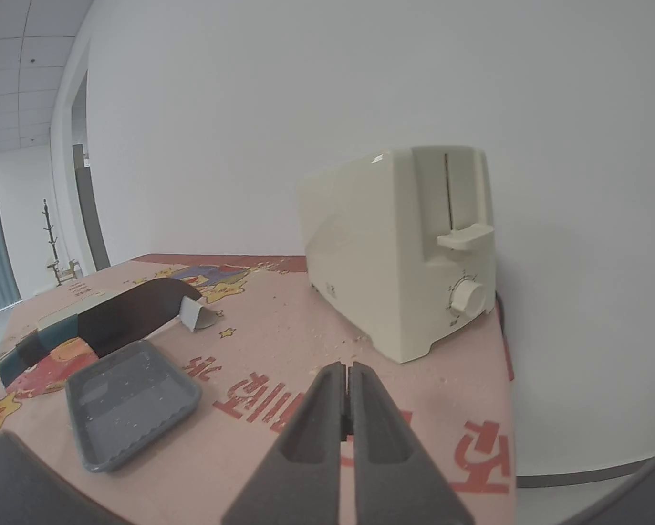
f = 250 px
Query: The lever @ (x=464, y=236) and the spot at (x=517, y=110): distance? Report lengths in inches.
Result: 11.3 in
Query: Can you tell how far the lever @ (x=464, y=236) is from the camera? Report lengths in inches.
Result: 6.4 in
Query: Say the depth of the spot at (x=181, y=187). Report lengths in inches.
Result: 27.5 in
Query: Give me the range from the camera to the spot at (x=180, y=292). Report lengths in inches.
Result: 12.5 in
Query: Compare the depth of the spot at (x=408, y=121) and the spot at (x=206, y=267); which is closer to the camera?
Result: the spot at (x=408, y=121)
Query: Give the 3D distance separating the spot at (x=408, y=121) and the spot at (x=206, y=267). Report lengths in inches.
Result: 21.4 in
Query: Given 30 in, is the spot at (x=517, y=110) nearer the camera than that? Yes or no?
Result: yes
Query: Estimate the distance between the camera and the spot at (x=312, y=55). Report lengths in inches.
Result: 15.0 in
